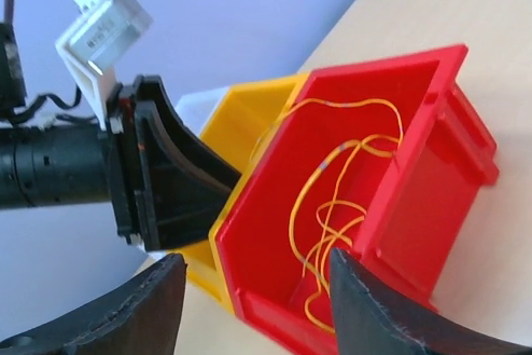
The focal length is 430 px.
Query: how far till the fingertips are even with the yellow bin @ (246,115)
No need to be exact.
Result: approx. 0.24 m
Query: How far in the gripper's pointing direction does the red plastic bin @ (416,194) lie beyond the fingertips? No need to be exact.
Result: approx. 0.06 m
Query: Quick one: lateral offset from the jaws to the red plastic bin @ (416,194)? No need to be exact.
Result: 0.08 m right
